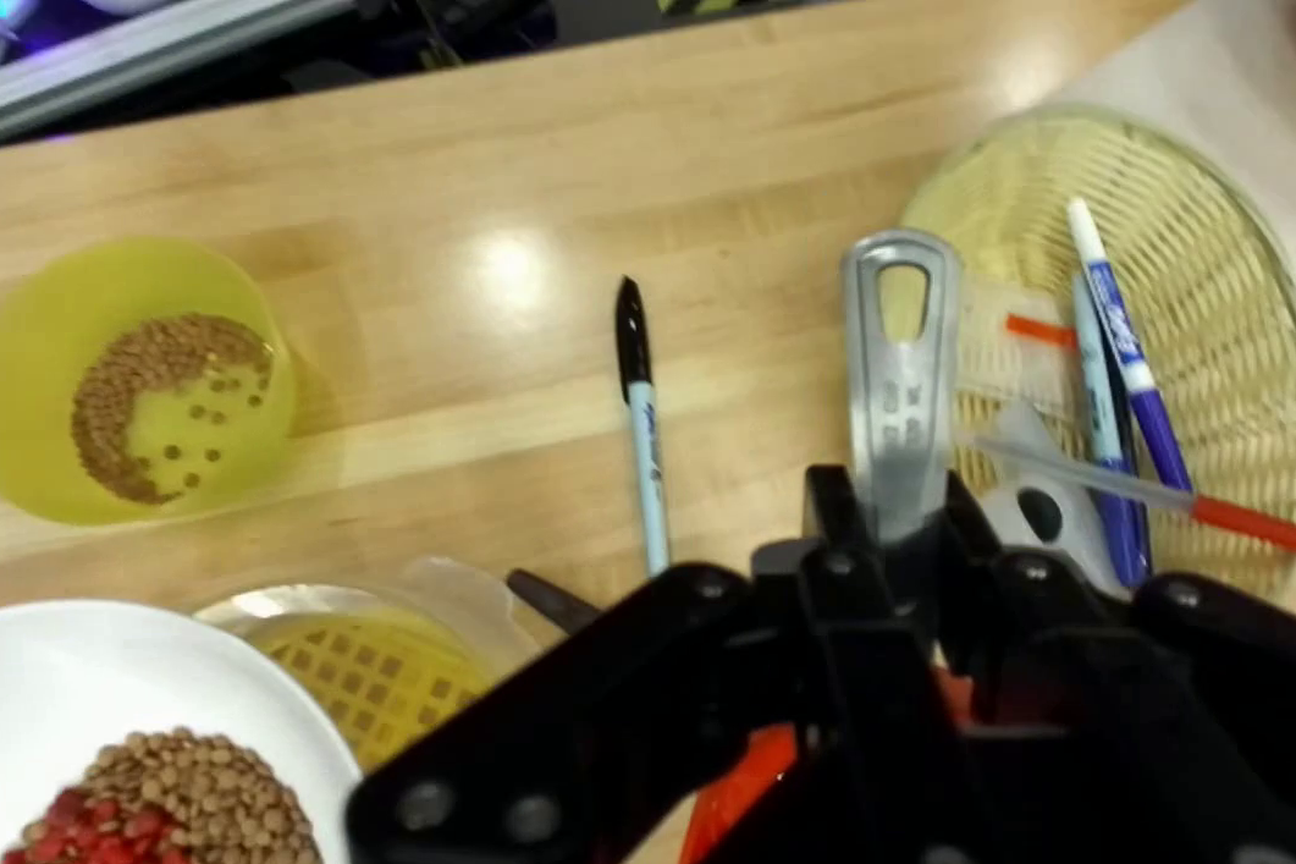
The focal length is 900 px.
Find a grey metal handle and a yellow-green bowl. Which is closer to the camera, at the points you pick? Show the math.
Grey metal handle: at (903, 391), depth ~ 14.9 cm
Yellow-green bowl: at (222, 421), depth ~ 37.9 cm
Depths: 14.9 < 37.9
Answer: grey metal handle
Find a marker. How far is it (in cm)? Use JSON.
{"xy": [643, 429], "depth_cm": 37.5}
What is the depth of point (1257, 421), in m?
0.347
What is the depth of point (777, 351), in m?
0.398
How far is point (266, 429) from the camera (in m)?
0.371
